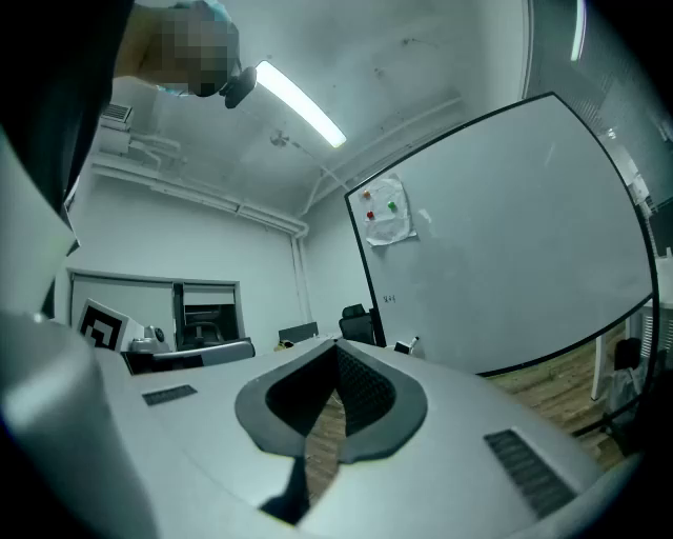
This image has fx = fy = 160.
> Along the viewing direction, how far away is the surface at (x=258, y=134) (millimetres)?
Roughly 1766mm from the viewpoint.
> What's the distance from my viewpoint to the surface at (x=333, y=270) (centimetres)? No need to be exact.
Looks like 282cm.
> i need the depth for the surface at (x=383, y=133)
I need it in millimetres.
2155mm.
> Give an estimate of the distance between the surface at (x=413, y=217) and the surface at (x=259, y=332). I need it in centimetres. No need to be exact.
approx 233cm
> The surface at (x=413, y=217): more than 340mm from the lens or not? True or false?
True
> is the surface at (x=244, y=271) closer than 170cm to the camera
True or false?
False
